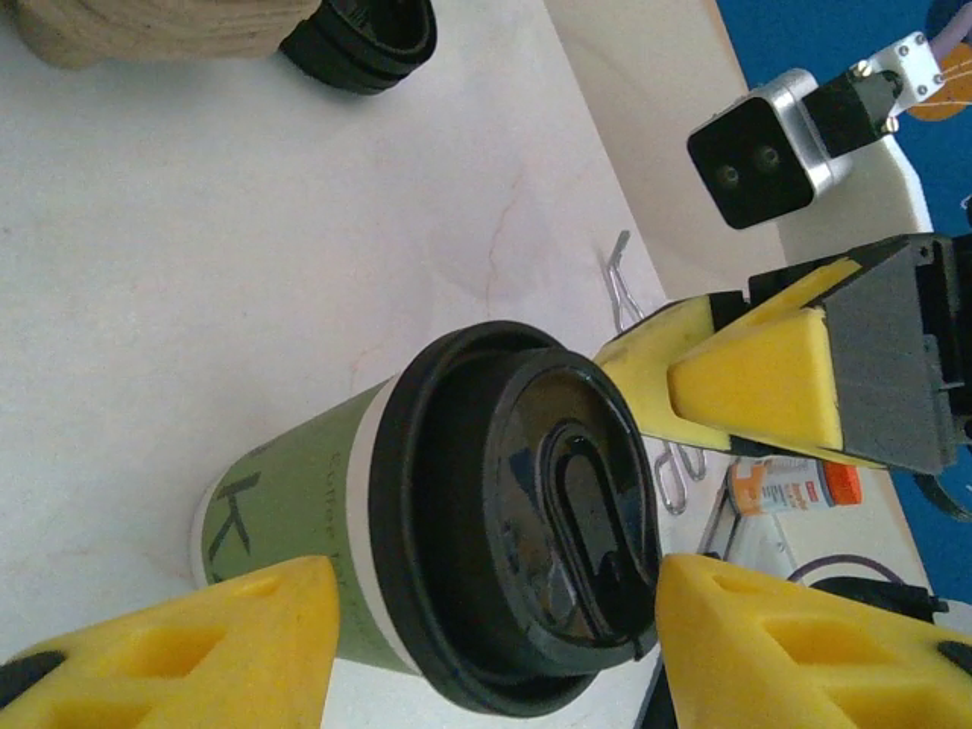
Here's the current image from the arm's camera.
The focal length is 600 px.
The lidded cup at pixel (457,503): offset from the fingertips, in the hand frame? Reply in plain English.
Roughly 0.7cm to the left, 0.4cm up and 1.5cm forward.
